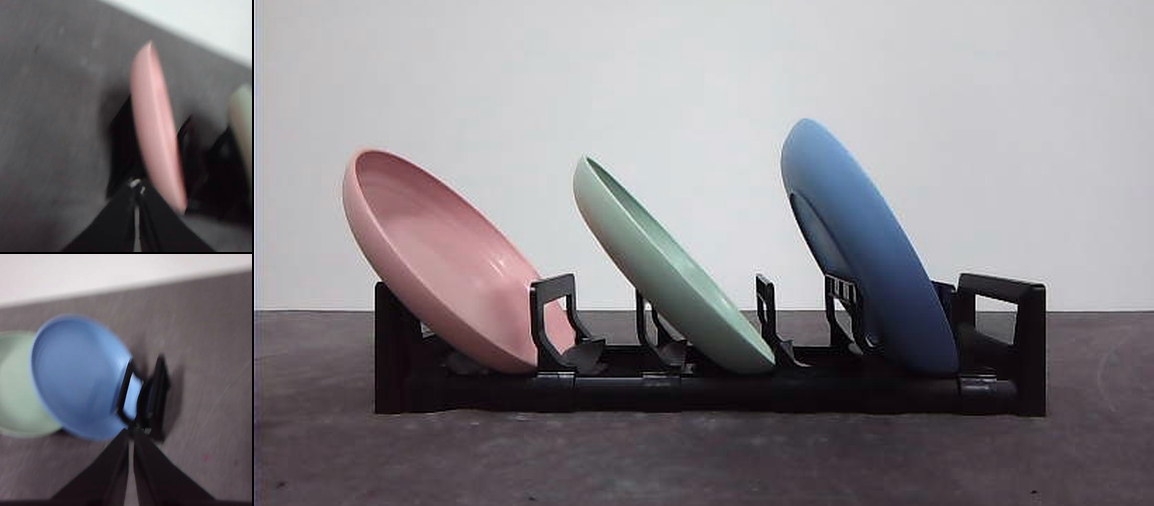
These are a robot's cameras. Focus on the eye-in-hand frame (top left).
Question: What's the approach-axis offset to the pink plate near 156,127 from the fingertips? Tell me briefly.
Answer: 158 millimeters more.

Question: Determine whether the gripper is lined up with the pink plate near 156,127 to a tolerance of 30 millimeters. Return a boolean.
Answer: False

